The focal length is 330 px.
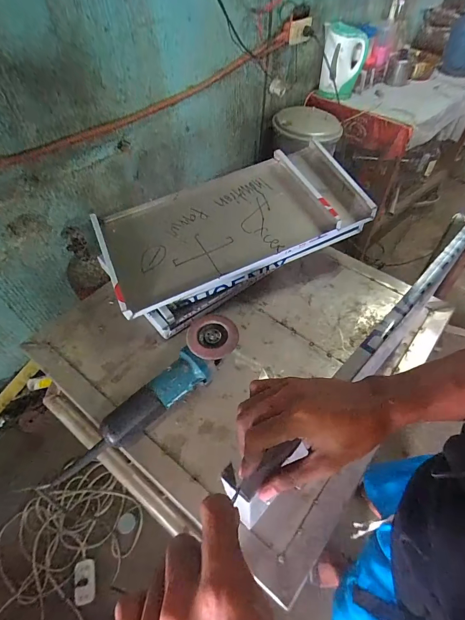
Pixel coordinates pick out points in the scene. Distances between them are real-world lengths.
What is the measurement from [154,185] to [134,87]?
0.325 meters

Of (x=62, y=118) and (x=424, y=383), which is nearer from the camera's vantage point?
(x=424, y=383)

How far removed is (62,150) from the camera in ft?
3.452

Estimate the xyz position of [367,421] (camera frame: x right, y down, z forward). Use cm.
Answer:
(11.2, 9.3, 26.5)

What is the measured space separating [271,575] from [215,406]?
0.276 metres

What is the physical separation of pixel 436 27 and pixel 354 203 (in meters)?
1.860

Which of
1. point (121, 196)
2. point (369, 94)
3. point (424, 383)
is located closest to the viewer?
point (424, 383)

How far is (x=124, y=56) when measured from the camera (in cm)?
106.0

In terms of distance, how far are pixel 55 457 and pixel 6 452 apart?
182 millimetres

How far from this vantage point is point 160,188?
138.6 cm

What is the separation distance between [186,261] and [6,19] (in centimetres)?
67.9

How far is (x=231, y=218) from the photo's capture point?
79.8cm

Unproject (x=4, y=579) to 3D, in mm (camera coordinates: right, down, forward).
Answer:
(-730, 869, 1060)

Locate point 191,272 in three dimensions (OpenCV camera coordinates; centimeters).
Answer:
(-8.9, -8.1, 74.5)

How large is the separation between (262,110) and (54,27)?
2.512 ft

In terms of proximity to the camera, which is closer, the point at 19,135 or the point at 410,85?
the point at 19,135

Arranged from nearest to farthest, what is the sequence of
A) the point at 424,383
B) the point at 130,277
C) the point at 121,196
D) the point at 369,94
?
the point at 424,383, the point at 130,277, the point at 121,196, the point at 369,94

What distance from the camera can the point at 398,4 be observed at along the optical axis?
5.048ft

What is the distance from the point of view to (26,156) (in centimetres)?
99.0

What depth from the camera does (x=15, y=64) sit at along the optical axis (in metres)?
0.868

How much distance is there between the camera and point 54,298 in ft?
4.260

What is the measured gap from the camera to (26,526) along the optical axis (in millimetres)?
1163

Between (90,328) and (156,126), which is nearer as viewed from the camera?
(90,328)
